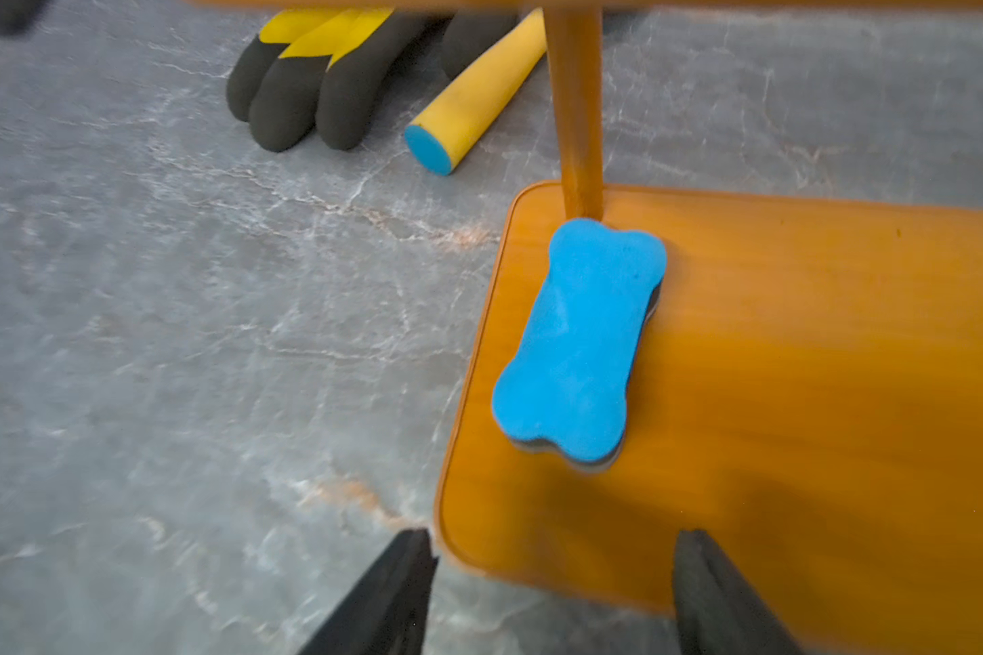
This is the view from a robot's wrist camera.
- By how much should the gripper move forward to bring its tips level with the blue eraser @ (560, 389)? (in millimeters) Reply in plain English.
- Moving straight along its axis, the tool tip reaches the level of the blue eraser @ (560, 389) after 39 mm.
